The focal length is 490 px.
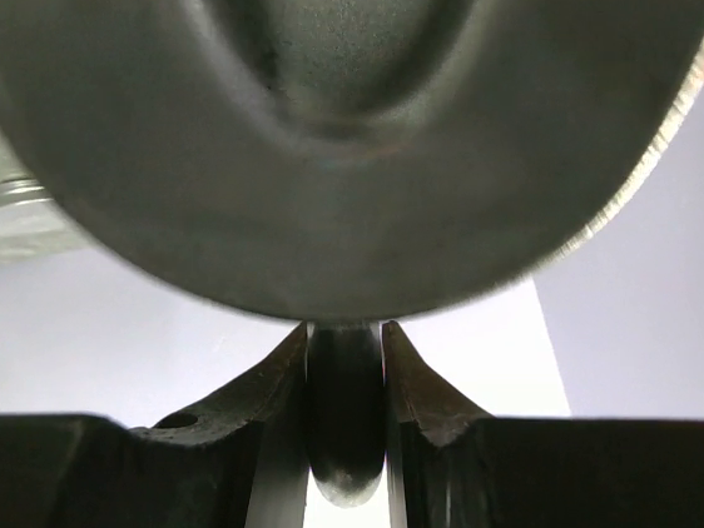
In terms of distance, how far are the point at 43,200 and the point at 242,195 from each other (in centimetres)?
22.7

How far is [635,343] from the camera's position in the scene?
0.625 m

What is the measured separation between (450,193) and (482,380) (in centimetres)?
63.5

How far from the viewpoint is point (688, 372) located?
57.0cm

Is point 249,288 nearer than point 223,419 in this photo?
No

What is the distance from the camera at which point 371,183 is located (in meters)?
0.123

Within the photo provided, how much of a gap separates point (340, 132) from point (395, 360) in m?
0.058

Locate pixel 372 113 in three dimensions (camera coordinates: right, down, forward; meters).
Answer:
(0.005, -0.037, 0.122)

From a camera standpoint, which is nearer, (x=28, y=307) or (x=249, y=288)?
(x=249, y=288)

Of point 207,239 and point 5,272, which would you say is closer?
point 207,239

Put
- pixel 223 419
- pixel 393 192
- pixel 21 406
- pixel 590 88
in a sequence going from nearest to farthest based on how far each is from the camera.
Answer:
pixel 223 419, pixel 590 88, pixel 393 192, pixel 21 406

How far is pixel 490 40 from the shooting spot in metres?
0.109

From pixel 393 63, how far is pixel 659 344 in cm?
62.6

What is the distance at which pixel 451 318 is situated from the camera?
697 mm

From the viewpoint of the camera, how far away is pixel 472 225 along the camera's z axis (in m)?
0.118

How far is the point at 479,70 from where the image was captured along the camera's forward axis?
0.112 metres

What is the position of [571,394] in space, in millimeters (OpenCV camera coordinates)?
(338, 201, 741)

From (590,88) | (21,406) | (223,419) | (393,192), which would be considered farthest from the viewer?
(21,406)

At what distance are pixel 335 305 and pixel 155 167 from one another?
49 mm

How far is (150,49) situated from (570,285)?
2.292ft

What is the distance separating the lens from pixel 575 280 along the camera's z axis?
0.687 meters

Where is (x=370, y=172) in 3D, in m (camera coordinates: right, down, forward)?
(0.005, -0.023, 0.123)

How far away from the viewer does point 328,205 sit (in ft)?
0.398
